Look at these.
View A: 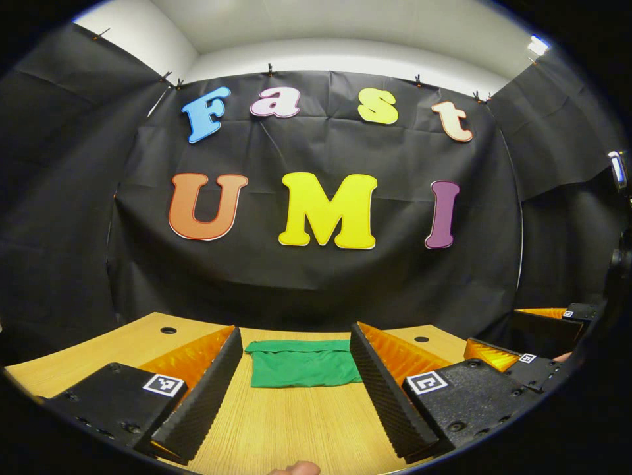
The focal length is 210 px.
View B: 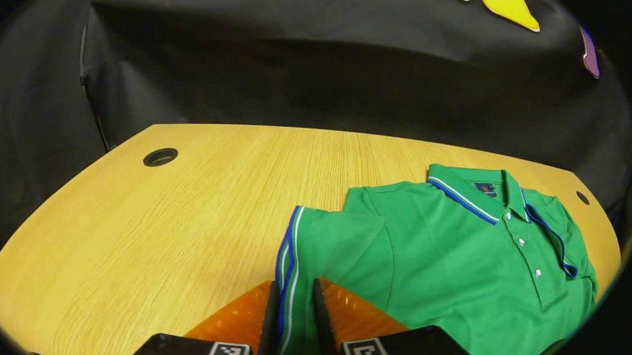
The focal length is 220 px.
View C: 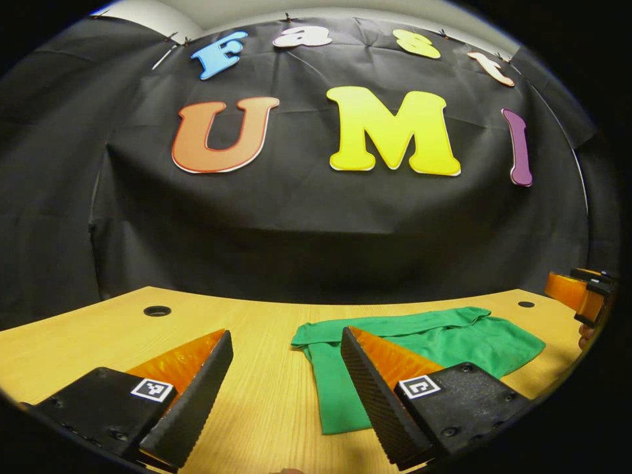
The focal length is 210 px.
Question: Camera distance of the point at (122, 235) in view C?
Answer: roughly 44.0 cm

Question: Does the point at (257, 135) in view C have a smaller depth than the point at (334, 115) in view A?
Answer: yes

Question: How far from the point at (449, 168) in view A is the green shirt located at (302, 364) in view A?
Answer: roughly 92.5 cm

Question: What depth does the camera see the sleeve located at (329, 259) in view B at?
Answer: roughly 15.3 cm

